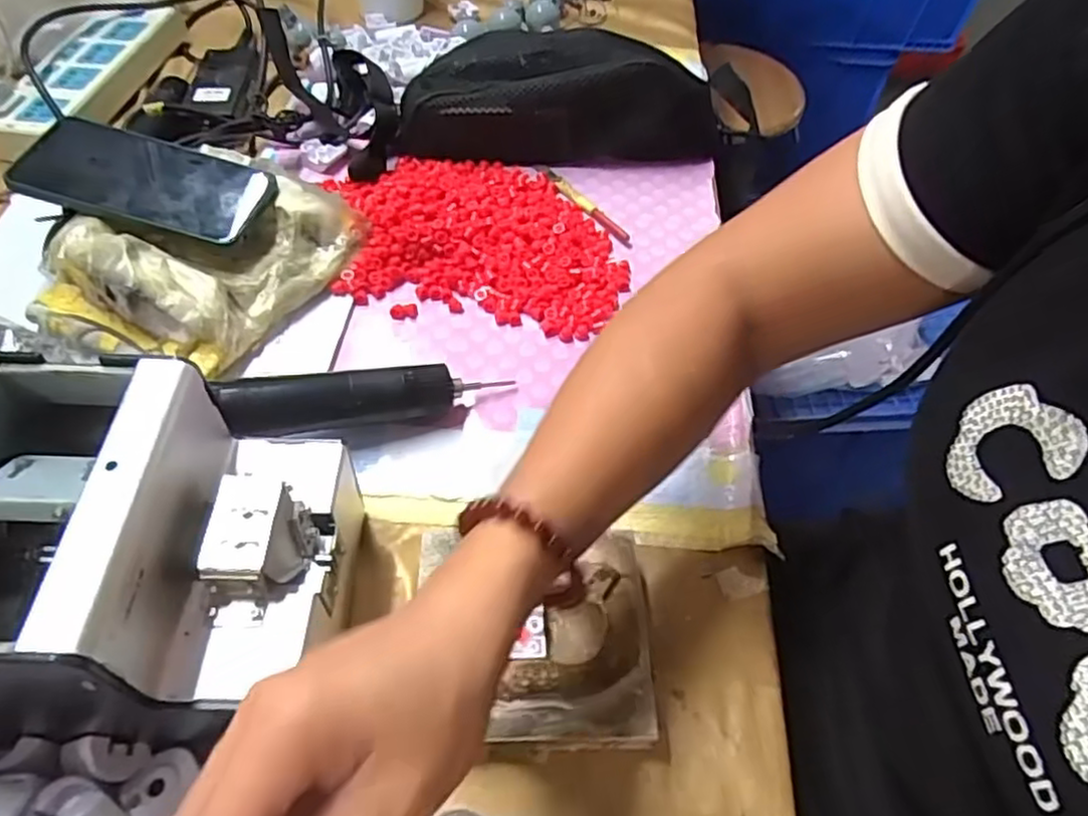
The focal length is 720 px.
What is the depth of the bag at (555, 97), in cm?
63.2
